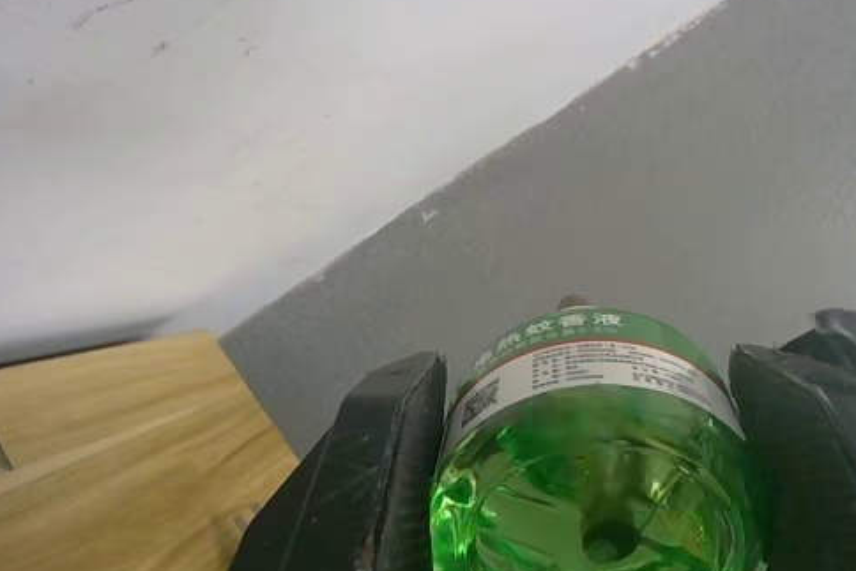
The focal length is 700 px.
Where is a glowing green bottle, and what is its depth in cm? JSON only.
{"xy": [589, 490], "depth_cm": 8.5}
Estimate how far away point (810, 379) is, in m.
0.080
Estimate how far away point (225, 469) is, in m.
0.412
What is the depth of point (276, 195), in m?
0.372
